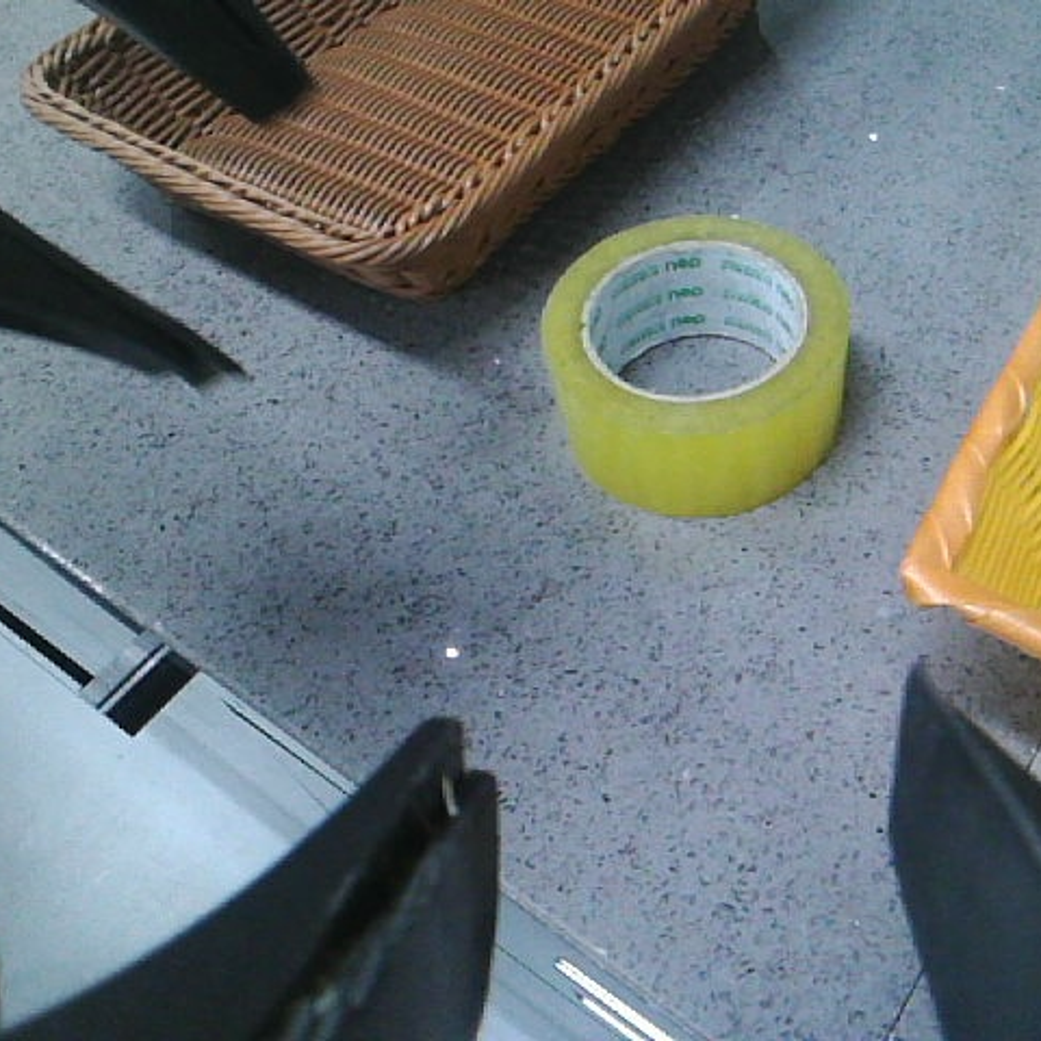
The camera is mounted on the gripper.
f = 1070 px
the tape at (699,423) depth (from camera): 356 millimetres
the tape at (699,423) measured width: 105 millimetres
